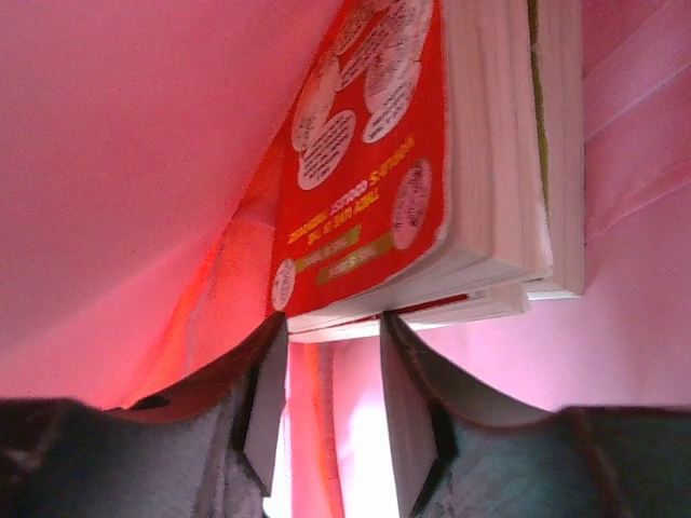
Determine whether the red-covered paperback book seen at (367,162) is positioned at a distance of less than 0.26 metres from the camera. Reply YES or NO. YES
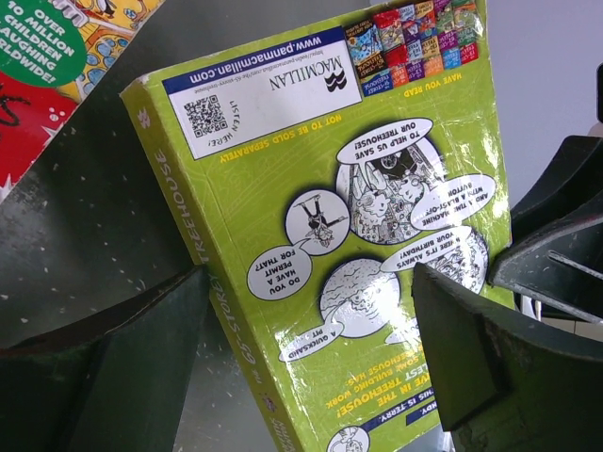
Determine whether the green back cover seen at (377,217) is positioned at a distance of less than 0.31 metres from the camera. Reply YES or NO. YES
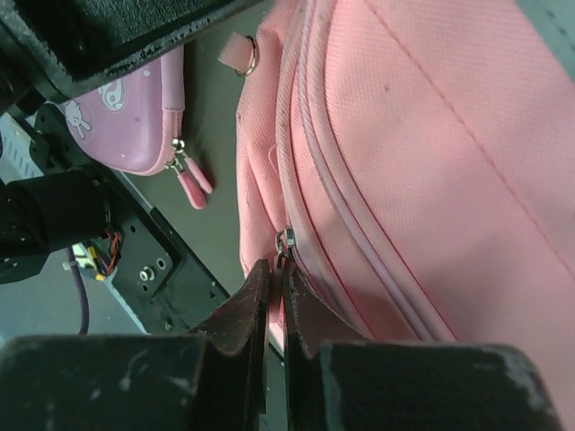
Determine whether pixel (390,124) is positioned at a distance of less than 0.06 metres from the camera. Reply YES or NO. NO
